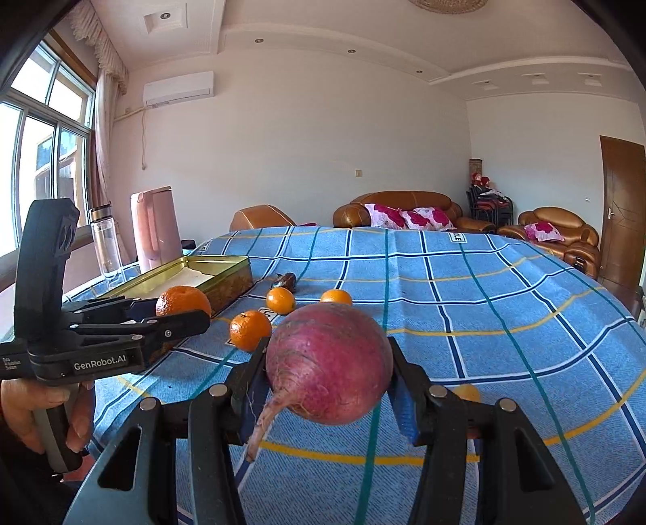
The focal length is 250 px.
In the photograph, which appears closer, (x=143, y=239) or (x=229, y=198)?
(x=143, y=239)

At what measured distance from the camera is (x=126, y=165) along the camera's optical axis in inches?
70.29

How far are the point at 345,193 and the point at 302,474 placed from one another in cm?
303.8

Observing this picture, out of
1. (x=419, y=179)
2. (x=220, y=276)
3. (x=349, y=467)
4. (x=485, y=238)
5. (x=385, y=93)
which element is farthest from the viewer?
(x=419, y=179)

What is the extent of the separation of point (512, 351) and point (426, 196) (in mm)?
3364

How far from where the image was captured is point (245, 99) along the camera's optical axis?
82.81 inches

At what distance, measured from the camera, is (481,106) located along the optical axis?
3.000m

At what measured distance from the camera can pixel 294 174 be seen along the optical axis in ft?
8.582

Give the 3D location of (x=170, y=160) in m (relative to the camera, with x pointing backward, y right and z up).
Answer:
(-2.004, -1.630, 1.235)

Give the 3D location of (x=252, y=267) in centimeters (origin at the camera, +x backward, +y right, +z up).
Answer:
(-51.0, -15.6, 2.2)

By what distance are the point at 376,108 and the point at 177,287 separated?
3.514 m

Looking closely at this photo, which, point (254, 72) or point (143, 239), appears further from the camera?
point (254, 72)

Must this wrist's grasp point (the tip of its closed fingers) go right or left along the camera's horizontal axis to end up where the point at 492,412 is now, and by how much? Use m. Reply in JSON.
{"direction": "right", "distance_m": 0.055}

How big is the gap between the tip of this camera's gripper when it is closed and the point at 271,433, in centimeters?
8.8

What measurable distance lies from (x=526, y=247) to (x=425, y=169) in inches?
137.99

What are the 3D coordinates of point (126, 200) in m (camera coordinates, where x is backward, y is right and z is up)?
(-1.903, -2.125, 0.831)

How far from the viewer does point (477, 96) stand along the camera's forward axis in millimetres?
2898

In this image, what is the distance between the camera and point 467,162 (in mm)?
3624

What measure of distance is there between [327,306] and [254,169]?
2.721 m

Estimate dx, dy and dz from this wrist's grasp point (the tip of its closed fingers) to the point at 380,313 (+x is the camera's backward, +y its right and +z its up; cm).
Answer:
(-17.9, 6.9, -0.9)

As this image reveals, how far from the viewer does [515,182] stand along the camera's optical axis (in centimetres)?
294.5

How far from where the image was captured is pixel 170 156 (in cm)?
199.3

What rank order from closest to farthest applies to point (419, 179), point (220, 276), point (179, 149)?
point (220, 276)
point (179, 149)
point (419, 179)

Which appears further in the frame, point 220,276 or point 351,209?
point 351,209

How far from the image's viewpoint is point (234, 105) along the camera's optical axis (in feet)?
6.831

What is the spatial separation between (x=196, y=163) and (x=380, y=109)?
2.447 meters

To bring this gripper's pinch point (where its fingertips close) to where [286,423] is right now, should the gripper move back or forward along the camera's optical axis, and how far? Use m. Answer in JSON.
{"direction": "forward", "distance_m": 0.031}
